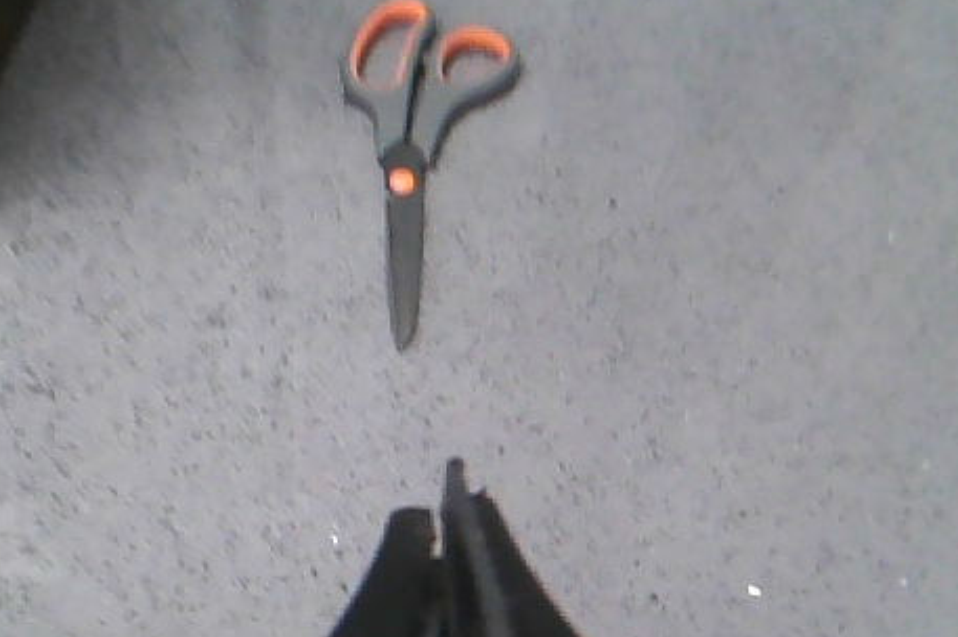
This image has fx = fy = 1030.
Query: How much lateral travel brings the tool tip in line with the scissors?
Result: The lateral move that lines the hand up with the scissors is 1.2 cm to the left.
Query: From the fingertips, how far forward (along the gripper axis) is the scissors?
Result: To be level with the scissors, the gripper must still advance 35.4 cm.
